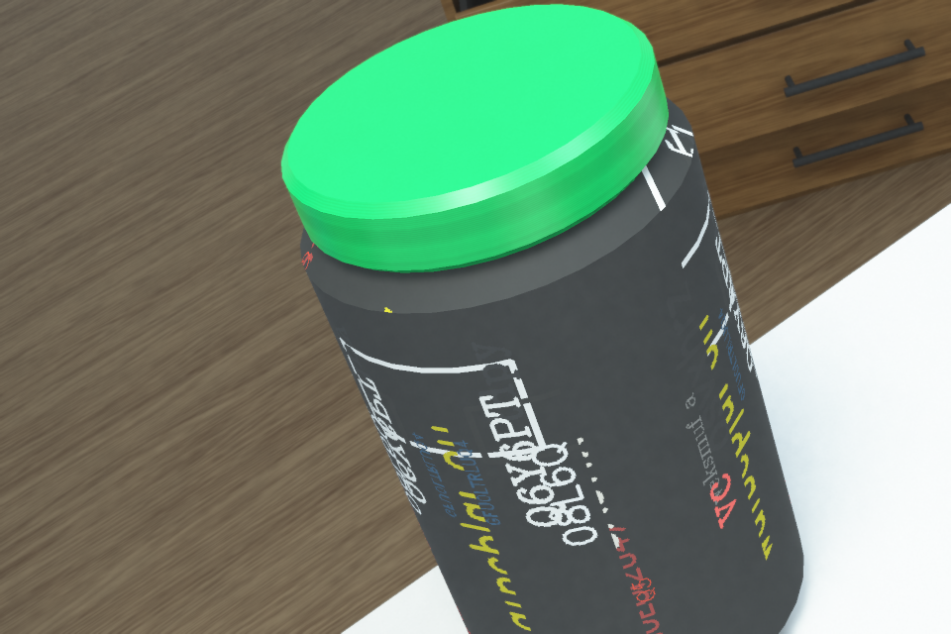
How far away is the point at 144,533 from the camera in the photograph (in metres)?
1.82

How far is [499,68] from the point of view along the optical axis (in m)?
0.30

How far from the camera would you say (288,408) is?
6.354 ft

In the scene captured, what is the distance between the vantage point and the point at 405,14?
2.80m

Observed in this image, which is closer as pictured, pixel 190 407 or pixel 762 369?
pixel 762 369

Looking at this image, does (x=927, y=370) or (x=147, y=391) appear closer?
(x=927, y=370)

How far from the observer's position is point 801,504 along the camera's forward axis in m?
0.37

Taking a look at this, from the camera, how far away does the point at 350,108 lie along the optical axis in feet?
0.99

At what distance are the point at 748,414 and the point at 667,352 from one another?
35 millimetres

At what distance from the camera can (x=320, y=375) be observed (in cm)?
197.3

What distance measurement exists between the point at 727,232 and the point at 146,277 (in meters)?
0.87

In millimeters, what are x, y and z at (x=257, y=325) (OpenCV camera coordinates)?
(-292, 11, 2115)

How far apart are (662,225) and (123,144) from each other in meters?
2.55

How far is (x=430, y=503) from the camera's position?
314mm

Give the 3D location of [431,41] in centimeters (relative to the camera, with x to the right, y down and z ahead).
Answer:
(-0.9, -5.5, 31.6)

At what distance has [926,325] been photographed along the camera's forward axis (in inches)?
16.22

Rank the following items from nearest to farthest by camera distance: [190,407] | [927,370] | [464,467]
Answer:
[464,467] < [927,370] < [190,407]

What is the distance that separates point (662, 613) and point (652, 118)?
10.1 centimetres

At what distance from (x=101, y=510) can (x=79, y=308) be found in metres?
0.50

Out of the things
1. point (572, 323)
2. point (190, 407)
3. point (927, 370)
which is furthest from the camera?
point (190, 407)

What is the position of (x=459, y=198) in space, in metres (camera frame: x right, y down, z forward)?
(-0.003, -0.020, 0.264)

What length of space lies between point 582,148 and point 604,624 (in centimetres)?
10.3
